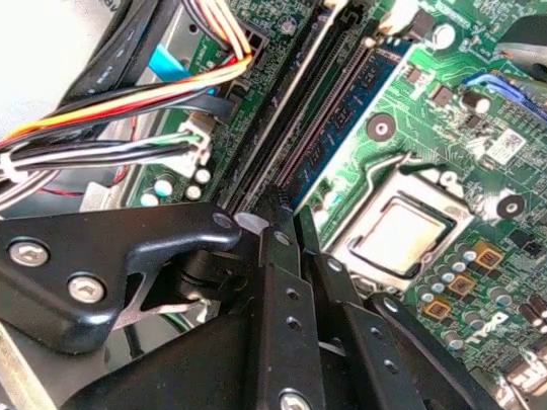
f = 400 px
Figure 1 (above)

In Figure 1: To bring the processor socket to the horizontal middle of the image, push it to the left.
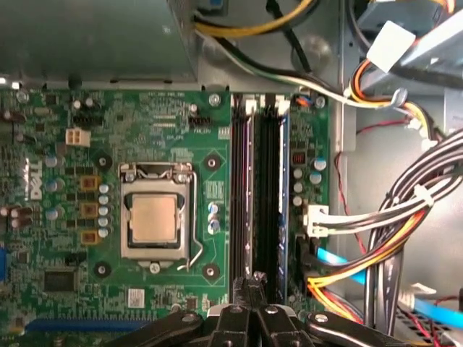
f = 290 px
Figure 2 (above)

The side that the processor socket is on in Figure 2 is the left.
